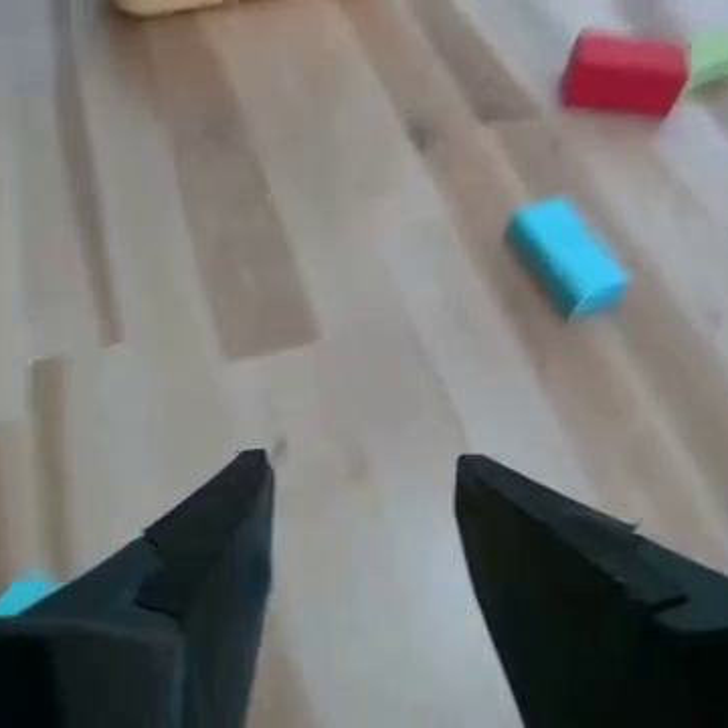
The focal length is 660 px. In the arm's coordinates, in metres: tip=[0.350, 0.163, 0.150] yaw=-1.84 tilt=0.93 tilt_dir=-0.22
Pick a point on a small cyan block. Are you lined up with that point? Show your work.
Small cyan block: pixel (571, 259)
Where the gripper would land if it went straight down: (366, 645)
Gap right in the image ≈ 0.105 m
Gap up in the image ≈ 0.169 m
Image right, in the arm's axes = (cos(yaw), sin(yaw)) = (cos(-1.84), sin(-1.84)) = (-0.266, -0.964)
Image up, in the arm's axes = (-sin(yaw), cos(yaw)) = (0.964, -0.266)
Move = gap right * image right + gap up * image up = 0.105 * (-0.266, -0.964) + 0.169 * (0.964, -0.266) = (0.135, -0.146) m
Goal = tip + move = (0.350, 0.163) + (0.135, -0.146) = (0.485, 0.017) m
Distance to move = sqrt(0.135^2 + (-0.146)^2) = 0.199 m
Lined up (within 0.02 m)? 0.199 >= 0.02, so no
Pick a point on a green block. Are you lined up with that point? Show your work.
Green block: pixel (722, 51)
Where the gripper would land if it went straight down: (366, 645)
Gap right in the image ≈ 0.230 m
Gap up in the image ≈ 0.331 m
Image right, in the arm's axes = (cos(yaw), sin(yaw)) = (cos(-1.84), sin(-1.84)) = (-0.266, -0.964)
Image up, in the arm's axes = (-sin(yaw), cos(yaw)) = (0.964, -0.266)
Move = gap right * image right + gap up * image up = 0.230 * (-0.266, -0.964) + 0.331 * (0.964, -0.266) = (0.258, -0.310) m
Goal = tip + move = (0.350, 0.163) + (0.258, -0.310) = (0.608, -0.147) m
Distance to move = sqrt(0.258^2 + (-0.310)^2) = 0.403 m
Lined up (within 0.02 m)? 0.403 >= 0.02, so no
